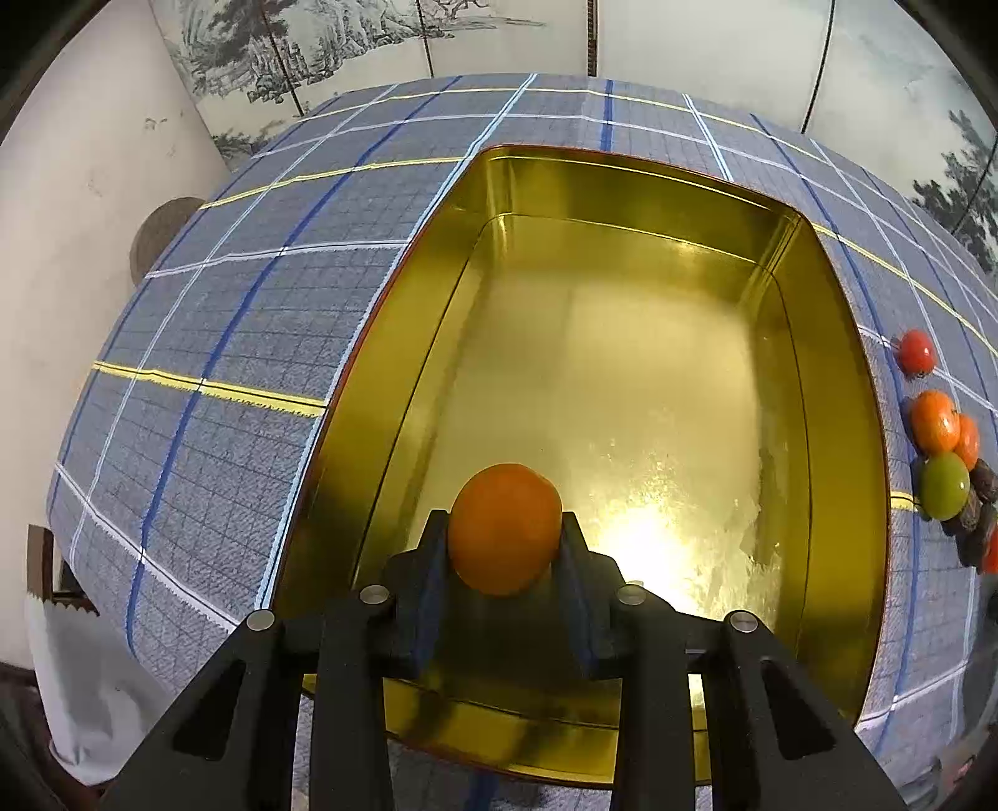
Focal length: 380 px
Tell me how far into the scene the gold tin sits, measured from the camera.
about 6.1 inches

Width across the mandarin, please.
about 1.2 inches

How distant is the mandarin at pixel [504, 528] from the gold tin at pixel [624, 188]?
about 6.5 inches

